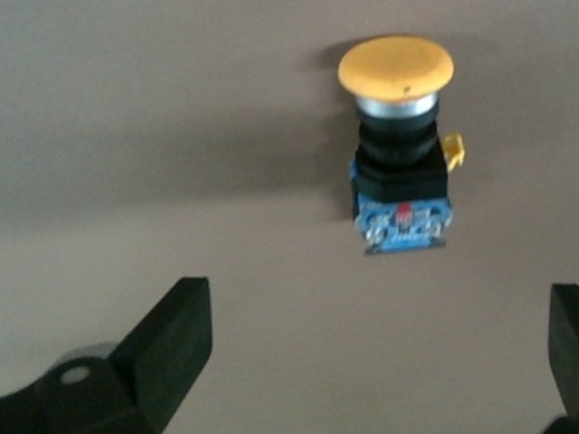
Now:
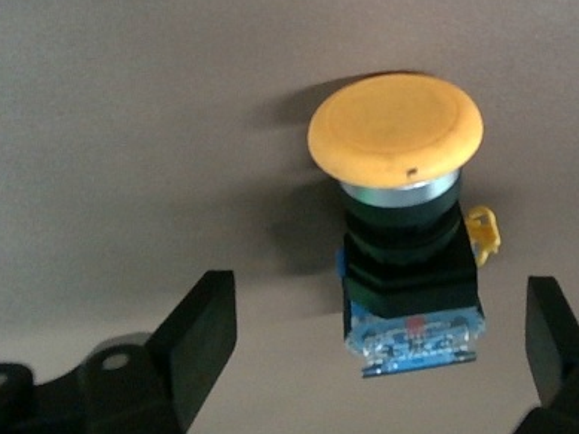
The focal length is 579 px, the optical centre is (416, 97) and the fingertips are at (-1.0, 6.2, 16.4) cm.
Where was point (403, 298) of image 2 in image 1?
[396, 188]
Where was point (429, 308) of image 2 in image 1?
[414, 197]
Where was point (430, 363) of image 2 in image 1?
[413, 245]
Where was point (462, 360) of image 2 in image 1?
[435, 245]
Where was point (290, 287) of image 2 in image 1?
[313, 195]
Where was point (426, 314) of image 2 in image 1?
[412, 202]
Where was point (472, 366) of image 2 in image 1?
[443, 251]
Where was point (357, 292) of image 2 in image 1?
[364, 184]
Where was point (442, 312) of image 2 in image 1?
[423, 202]
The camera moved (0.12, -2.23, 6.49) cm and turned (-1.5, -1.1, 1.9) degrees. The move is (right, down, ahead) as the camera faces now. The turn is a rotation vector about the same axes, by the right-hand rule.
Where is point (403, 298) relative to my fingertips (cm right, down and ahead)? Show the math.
In image 1: (396, 188)
Lens distortion: small
Without the rotation = (396, 188) rotated by (1.5, 1.1, -1.9) degrees = (410, 173)
Shift in y = 173 - 298 = -125 px
Pixels from centre = 173 - 97 = 76 px
Depth = (focal length × move down - pixels from centre × move ahead) / shift = (579 × (-2.23) - 76 × 6.49) / (-125) = (-1291.17 - 493.24) / (-125) = -1784.41 / (-125) = 14.3 cm
Right of the camera = (x - centre x) × depth / focal length = (403 - 416) × 14.3 / 579 = -0.3 cm
Down from the camera = (y - centre y) × depth / focal length = (298 - 97) × 14.3 / 579 = 5.0 cm
Offset = (right, down, depth) - fingertips = (-0.3, 5.0, 14.3) - (-1.0, 6.2, 16.4) = (0.7, -1.2, -2.1) cm
Between the fingers? maybe
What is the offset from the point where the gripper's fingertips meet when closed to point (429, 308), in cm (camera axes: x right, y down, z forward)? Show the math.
In image 1: (414, 197)
Lens distortion: small
Without the rotation = (414, 197) rotated by (1.5, 1.1, -1.9) degrees = (428, 181)
Shift in y = 181 - 308 = -127 px
Pixels from centre = 181 - 97 = 84 px
Depth = (focal length × move down - pixels from centre × move ahead) / shift = (579 × (-2.23) - 84 × 6.49) / (-127) = (-1291.17 - 545.16) / (-127) = -1836.33 / (-127) = 14.5 cm
Right of the camera = (x - centre x) × depth / focal length = (429 - 416) × 14.5 / 579 = 0.3 cm
Down from the camera = (y - centre y) × depth / focal length = (308 - 97) × 14.5 / 579 = 5.3 cm
Offset = (right, down, depth) - fingertips = (0.3, 5.3, 14.5) - (-1.0, 6.2, 16.4) = (1.3, -0.9, -1.9) cm
Between the fingers? maybe
